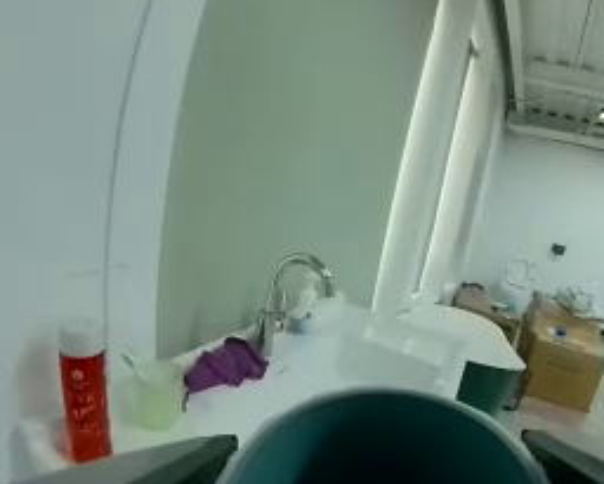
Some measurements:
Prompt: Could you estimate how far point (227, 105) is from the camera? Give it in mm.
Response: It's 847 mm away.

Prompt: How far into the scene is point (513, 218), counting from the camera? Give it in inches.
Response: I'd say 165 in.

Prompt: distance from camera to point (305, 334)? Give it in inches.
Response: Approximately 38 in.

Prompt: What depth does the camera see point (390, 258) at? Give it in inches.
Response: 80 in from the camera.

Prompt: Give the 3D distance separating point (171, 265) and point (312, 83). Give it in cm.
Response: I'd say 69 cm.

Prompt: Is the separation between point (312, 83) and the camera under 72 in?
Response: yes

